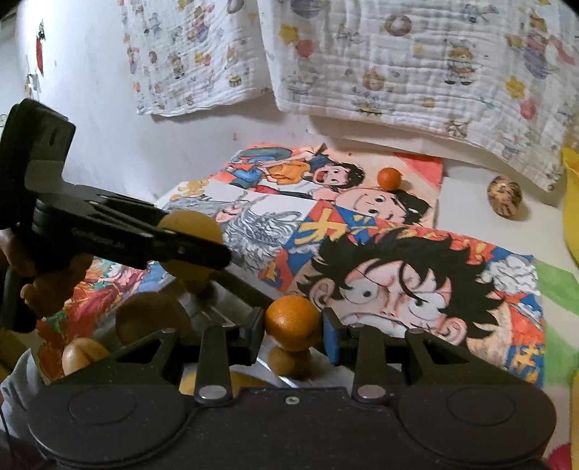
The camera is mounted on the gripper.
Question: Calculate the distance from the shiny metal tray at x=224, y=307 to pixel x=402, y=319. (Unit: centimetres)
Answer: ~15.0 cm

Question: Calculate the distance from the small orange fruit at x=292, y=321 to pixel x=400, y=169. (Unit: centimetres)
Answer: ~32.8 cm

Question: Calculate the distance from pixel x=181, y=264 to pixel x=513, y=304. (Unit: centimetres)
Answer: ~27.3 cm

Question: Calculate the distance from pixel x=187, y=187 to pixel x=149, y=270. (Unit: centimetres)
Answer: ~18.0 cm

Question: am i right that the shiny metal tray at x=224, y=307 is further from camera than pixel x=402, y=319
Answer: yes

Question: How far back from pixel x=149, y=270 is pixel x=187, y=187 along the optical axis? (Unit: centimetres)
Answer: ~12.8 cm

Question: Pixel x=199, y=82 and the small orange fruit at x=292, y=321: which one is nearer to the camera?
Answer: the small orange fruit at x=292, y=321

